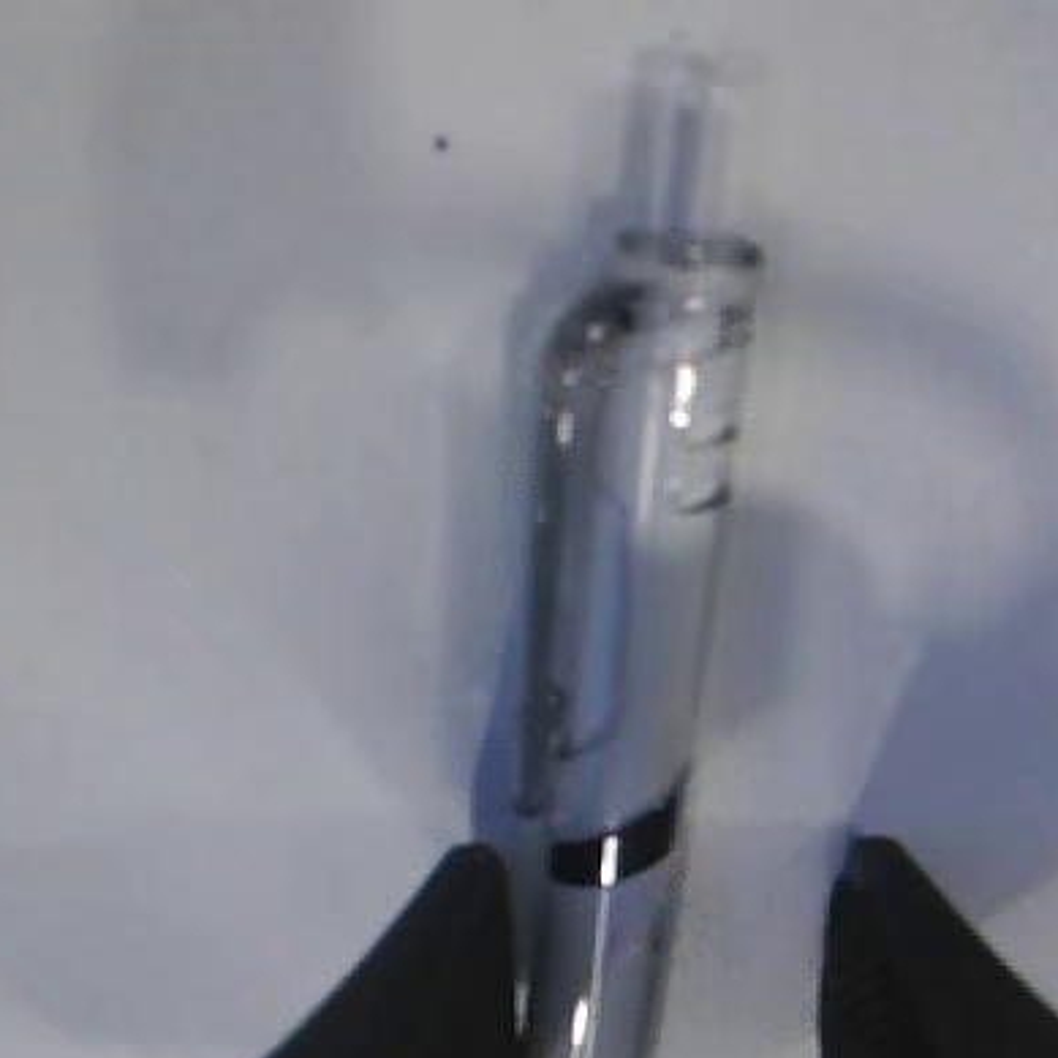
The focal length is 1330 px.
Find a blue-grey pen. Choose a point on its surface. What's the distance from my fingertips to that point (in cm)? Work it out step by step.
Where the fingertips would meet: pixel (660, 881), depth ≈ 12.1 cm
Blue-grey pen: pixel (648, 354), depth ≈ 9.6 cm
Forward = object depth - fingertip depth = 9.6 - 12.1 = -2.5 cm
Right of the fingertips ≈ -0.1 cm
Down from the fingertips ≈ -4.3 cm
Straight-line distance = sqrt(forward^2 + right^2 + down^2) = sqrt((-2.5)^2 + (-0.1)^2 + (-4.3)^2) = 5.0 cm
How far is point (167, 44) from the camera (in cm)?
9.9
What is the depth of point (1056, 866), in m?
0.117
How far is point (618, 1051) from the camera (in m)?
0.115
